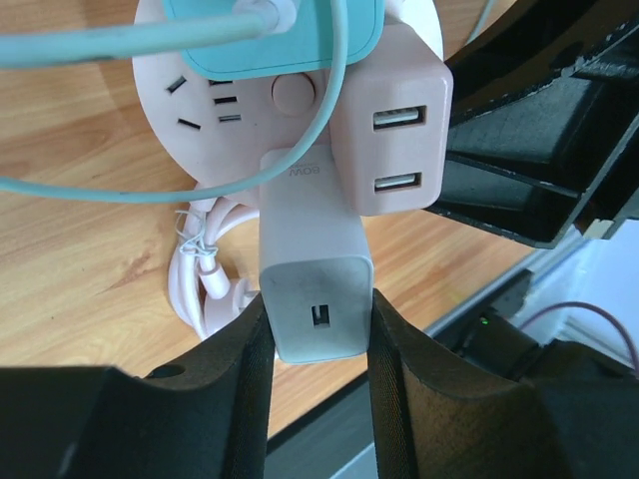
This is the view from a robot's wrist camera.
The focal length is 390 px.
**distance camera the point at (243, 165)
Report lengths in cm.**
14.5 centimetres.

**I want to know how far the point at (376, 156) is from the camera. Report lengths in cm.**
10.4 centimetres.

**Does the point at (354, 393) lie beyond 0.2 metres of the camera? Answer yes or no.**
Yes.

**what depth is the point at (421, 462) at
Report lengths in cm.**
6.7 centimetres.

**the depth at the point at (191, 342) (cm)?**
21.9 centimetres.

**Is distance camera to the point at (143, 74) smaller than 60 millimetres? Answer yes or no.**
No.

